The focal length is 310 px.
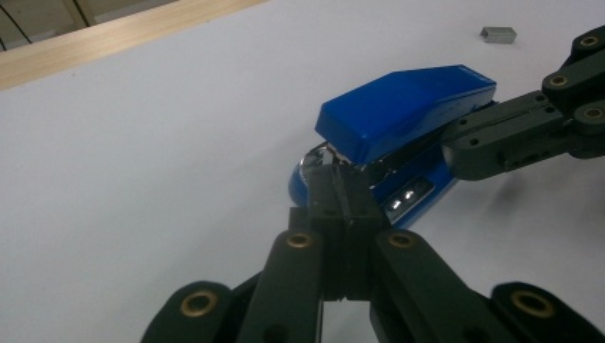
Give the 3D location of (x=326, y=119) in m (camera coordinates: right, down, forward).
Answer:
(0.008, -0.018, 0.109)

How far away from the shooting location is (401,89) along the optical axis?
121 millimetres

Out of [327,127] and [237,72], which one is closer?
[327,127]

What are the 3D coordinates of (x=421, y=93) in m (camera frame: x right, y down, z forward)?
(0.046, -0.031, 0.121)

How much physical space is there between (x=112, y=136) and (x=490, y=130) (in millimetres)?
190

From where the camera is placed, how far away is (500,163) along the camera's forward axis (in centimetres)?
12.0

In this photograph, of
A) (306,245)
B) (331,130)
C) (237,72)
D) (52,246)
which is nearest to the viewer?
(306,245)

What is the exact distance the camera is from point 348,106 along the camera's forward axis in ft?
0.362

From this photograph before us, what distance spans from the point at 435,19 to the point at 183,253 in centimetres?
28.3

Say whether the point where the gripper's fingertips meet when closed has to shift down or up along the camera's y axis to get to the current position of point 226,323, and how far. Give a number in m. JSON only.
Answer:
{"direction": "down", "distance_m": 0.020}

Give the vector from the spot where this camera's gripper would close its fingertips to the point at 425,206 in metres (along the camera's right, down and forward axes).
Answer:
(0.048, 0.009, 0.032)

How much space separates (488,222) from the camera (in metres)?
0.150

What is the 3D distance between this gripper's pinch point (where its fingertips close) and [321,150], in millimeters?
37

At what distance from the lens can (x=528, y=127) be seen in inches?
4.32

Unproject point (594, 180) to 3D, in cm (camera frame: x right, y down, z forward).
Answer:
(15.9, 0.5, 16.8)

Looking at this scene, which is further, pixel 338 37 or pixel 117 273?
pixel 338 37

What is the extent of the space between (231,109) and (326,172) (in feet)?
0.369

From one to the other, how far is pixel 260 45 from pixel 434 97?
0.534 feet

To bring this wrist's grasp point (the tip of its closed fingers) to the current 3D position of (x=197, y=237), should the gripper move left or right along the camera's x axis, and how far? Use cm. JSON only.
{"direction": "left", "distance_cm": 5.7}

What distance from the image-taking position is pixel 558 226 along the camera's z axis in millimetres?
150

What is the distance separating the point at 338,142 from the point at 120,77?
0.588ft

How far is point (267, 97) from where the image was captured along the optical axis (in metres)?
0.202

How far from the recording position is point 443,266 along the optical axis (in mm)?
63

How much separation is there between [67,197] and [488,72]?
280 millimetres

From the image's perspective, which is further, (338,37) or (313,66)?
(338,37)

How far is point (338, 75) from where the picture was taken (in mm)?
221

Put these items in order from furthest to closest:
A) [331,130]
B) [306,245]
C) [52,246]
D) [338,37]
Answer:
[338,37], [52,246], [331,130], [306,245]
